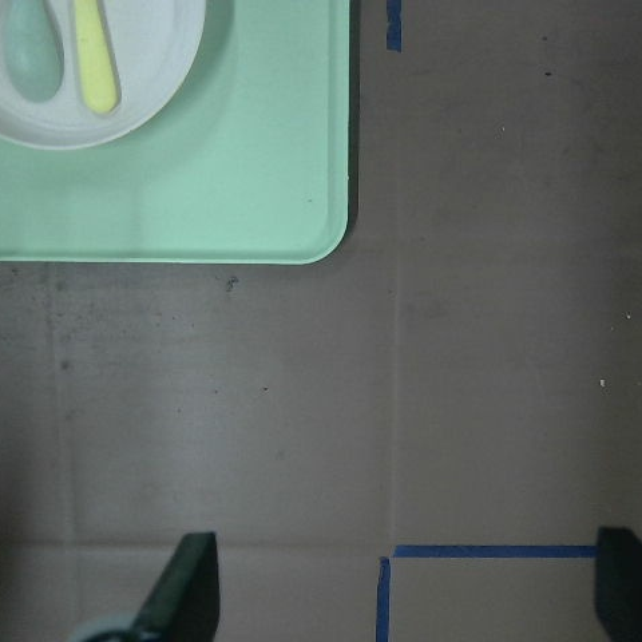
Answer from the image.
From the hand's current position, the mint-green tray located at (234,177) is to the left.
Viewed through the wrist-mounted camera, the mint-green tray located at (234,177) is displaced vertically from the gripper's boresight by 5 inches up.
In the pointing direction, the distance still to close between the jaws and the mint-green tray located at (234,177) is 12 inches.
